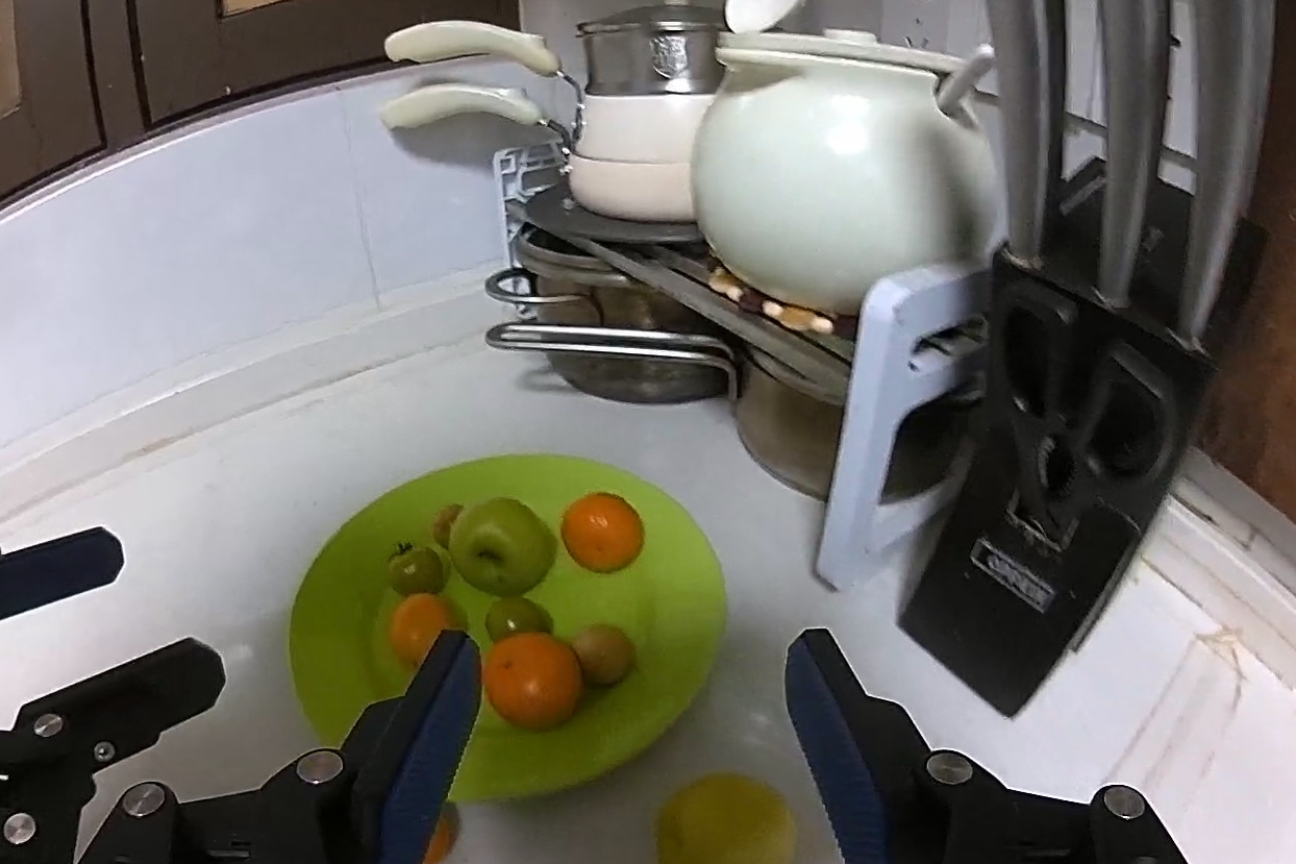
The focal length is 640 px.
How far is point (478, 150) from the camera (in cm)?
49.9
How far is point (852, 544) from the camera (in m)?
0.29
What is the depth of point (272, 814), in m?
0.06
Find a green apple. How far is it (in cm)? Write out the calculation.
Position in the image: (499, 543)
Edge pixels: (463, 510), (536, 583)
Apparent size = sqrt((536 - 463)**2 + (583 - 510)**2) = 103 px
Real size ~ 5.1 cm
Depth = focal length * real size / apparent size = 640 * 5.1 / 103 = 31.7 cm
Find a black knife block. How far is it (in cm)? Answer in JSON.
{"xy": [1008, 595], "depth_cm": 24.0}
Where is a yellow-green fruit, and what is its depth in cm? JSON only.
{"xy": [725, 830], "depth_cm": 19.0}
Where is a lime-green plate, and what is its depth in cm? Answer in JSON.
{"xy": [667, 599], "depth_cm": 31.1}
